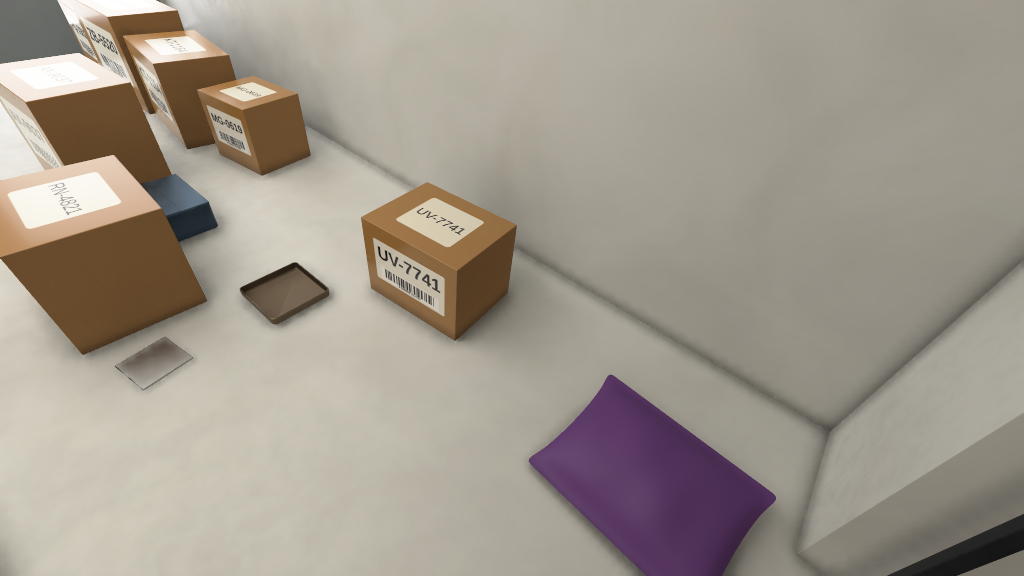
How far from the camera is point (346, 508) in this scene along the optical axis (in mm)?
761

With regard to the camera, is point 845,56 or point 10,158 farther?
point 10,158

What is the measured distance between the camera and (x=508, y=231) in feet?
3.369

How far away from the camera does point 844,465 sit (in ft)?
2.654

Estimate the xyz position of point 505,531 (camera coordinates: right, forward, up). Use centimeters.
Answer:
(-1.1, 76.1, -41.3)

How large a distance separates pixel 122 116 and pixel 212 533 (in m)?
1.139

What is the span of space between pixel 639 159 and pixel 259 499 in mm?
964

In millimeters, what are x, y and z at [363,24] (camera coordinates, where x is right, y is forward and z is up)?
(-432, 1302, 766)

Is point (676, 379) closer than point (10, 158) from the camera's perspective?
Yes

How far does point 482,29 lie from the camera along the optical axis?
1.053m

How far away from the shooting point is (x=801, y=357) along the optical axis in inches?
37.02

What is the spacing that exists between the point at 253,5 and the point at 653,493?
6.561ft

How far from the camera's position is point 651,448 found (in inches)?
31.73

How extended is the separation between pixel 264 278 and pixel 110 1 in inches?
55.67

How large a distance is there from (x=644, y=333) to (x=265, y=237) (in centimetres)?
106.8

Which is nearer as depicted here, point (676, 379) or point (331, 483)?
point (331, 483)

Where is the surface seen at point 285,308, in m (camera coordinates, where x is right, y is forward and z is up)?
(-0.540, 1.069, -0.049)

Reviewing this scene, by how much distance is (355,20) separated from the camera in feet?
4.317

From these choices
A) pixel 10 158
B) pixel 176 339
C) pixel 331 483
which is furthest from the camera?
pixel 10 158

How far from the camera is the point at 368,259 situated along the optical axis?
108.4 centimetres

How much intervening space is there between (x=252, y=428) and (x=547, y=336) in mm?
646

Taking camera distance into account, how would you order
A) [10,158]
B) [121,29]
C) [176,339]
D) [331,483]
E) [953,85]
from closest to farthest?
[953,85] → [331,483] → [176,339] → [10,158] → [121,29]

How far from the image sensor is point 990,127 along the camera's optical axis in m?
0.612
